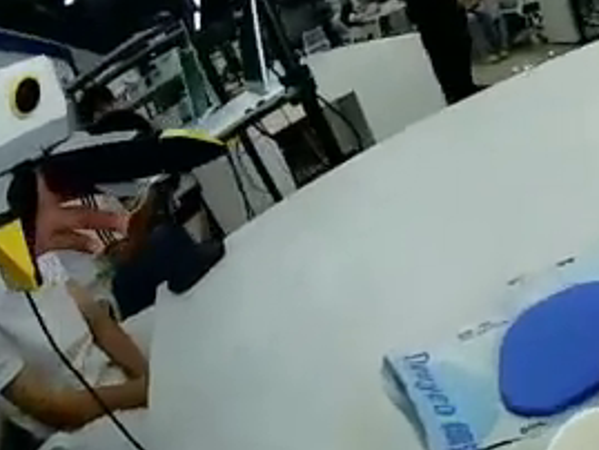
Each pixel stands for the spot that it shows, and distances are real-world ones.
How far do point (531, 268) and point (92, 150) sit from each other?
1.105 ft

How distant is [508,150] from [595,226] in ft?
0.705

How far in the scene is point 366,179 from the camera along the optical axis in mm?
645

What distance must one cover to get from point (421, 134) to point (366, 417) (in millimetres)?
511

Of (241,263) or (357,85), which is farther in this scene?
(357,85)

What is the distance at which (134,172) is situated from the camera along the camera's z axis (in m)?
0.324

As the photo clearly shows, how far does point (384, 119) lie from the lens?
2185mm

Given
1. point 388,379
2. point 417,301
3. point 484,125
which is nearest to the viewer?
point 388,379

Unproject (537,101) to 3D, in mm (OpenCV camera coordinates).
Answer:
(334, -190, 610)

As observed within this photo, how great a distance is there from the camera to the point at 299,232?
1.976 ft

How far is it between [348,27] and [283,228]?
5273mm

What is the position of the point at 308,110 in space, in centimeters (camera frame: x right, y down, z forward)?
(0.9, -23.8, 97.9)

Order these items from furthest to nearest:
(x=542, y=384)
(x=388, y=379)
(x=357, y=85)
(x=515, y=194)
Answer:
1. (x=357, y=85)
2. (x=515, y=194)
3. (x=388, y=379)
4. (x=542, y=384)

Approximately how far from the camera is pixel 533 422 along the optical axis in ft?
0.703

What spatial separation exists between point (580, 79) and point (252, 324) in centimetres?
59.5

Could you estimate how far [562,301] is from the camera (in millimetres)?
269

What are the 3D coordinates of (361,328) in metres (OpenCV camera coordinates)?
(0.049, 0.083, 0.371)

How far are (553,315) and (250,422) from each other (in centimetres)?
24.0

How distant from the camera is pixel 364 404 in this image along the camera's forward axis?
30.0cm

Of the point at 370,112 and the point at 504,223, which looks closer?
the point at 504,223

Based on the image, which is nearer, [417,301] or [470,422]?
[470,422]

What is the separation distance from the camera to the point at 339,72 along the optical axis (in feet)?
7.176

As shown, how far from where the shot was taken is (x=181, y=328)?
0.559 m
